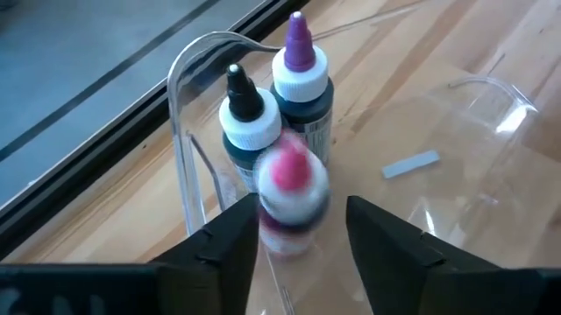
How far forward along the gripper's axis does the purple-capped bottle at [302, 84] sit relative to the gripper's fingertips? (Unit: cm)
roughly 3.0 cm

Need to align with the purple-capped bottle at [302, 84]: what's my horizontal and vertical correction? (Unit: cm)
left 0.1 cm, up 4.4 cm

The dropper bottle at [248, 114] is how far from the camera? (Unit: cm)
roughly 11.4 cm

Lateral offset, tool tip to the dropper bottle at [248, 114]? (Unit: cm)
left 2.4 cm

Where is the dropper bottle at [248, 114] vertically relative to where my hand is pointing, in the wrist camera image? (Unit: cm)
up 3.4 cm

